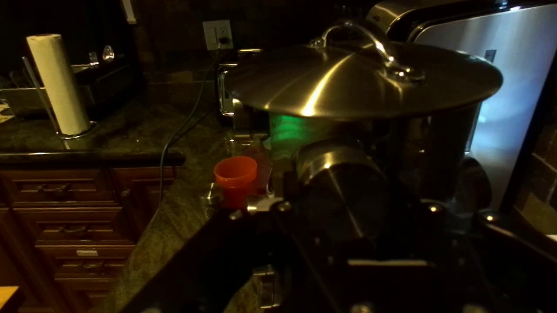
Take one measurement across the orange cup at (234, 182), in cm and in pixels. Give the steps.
Real span ≈ 6.2 cm
Edges: (216, 182), (253, 182)
Span in the image = 253 - 216 = 37 px
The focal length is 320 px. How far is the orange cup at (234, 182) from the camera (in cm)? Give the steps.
Distance = focal length × real span / span in the image = 320 × 6.2 / 37 = 53.6 cm
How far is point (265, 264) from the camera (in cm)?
12.2
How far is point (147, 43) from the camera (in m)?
1.36
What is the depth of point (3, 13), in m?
1.22
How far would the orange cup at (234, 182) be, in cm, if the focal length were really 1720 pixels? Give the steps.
Distance = focal length × real span / span in the image = 1720 × 6.2 / 37 = 288.2 cm
